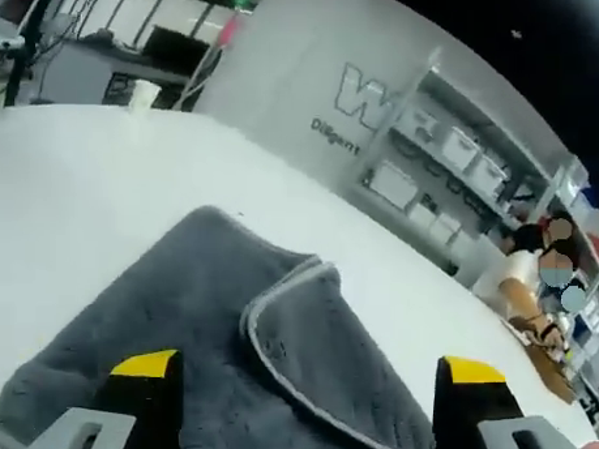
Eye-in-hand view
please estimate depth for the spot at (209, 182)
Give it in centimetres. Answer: About 47.8 centimetres from the camera.
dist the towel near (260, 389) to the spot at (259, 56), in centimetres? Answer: 277.5 centimetres or so.
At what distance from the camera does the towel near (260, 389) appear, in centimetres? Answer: Its depth is about 16.9 centimetres.
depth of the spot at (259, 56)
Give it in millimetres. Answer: 2298 millimetres.
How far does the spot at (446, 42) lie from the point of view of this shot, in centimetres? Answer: Maybe 204.3 centimetres.
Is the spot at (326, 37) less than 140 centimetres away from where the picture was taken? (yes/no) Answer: no
